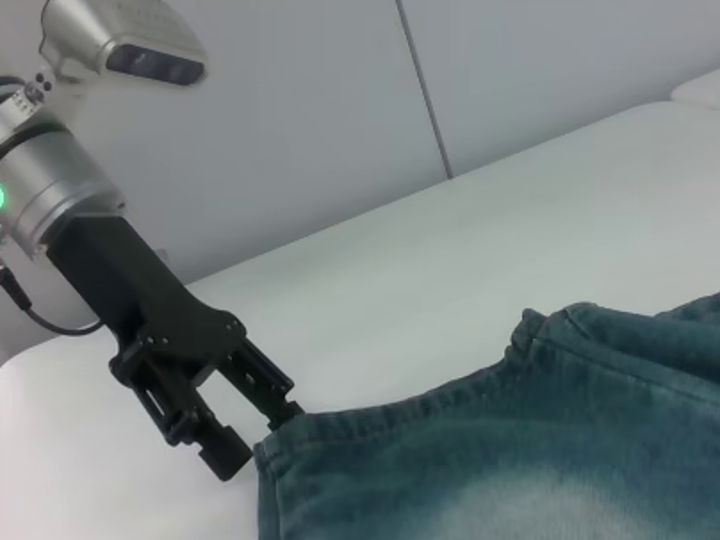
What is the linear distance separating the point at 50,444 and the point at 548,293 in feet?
1.048

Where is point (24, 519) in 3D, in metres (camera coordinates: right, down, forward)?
(-0.183, 0.136, 0.595)

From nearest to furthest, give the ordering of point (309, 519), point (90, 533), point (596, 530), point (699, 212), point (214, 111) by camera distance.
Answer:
point (596, 530) → point (309, 519) → point (90, 533) → point (699, 212) → point (214, 111)

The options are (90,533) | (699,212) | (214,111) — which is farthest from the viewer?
(214,111)

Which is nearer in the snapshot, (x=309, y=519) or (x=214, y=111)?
(x=309, y=519)

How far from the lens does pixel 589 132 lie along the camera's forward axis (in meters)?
0.897

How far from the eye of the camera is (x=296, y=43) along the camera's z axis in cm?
85.2

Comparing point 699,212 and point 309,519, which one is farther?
point 699,212

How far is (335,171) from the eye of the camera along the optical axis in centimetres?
89.9

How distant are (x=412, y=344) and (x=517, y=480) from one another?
7.08 inches

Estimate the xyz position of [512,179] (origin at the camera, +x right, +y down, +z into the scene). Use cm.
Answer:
(12.1, -7.2, 85.5)

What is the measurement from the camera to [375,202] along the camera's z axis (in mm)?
917

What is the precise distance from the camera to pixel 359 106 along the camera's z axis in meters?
0.884

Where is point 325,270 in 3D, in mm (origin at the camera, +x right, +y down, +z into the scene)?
(-26, 0, 804)

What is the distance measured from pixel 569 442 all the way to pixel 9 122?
0.309m

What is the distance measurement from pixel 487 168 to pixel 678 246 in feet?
0.919

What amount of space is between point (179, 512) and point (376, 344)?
16.5 centimetres

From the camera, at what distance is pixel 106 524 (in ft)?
1.834

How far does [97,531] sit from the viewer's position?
0.557 metres

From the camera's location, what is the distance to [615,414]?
0.480 meters

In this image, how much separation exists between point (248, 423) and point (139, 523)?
90 millimetres

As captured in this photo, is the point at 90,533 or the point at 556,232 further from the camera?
the point at 556,232

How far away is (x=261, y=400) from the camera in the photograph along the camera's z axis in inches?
22.54
